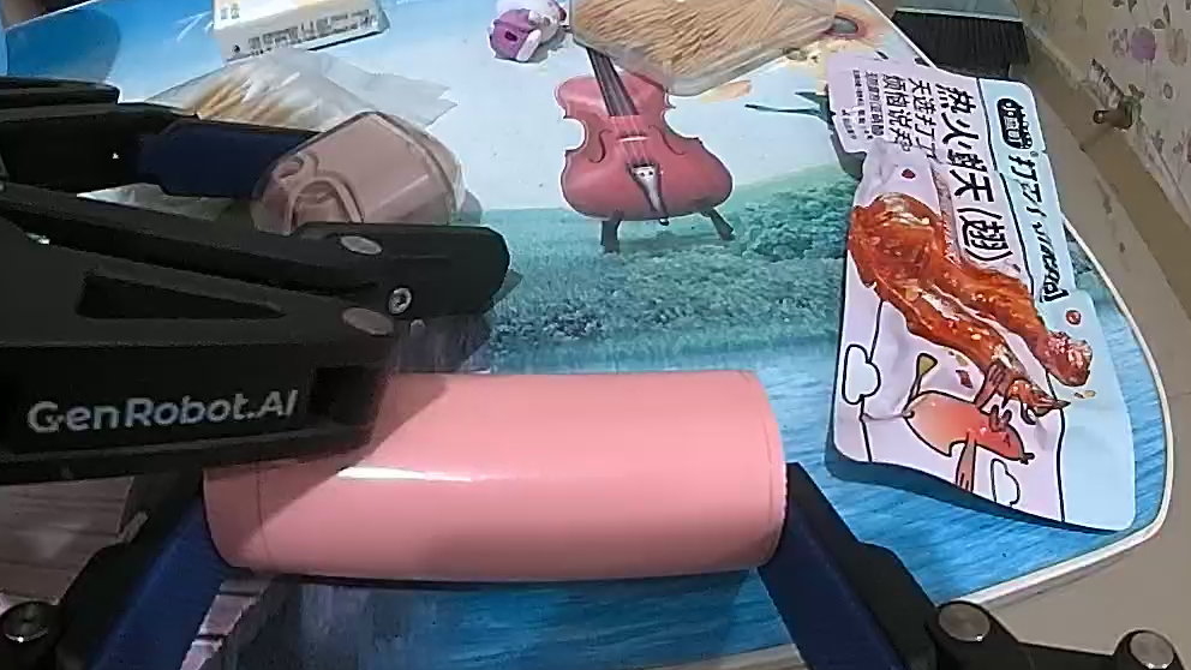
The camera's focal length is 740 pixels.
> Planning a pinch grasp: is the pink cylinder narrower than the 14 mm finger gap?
No
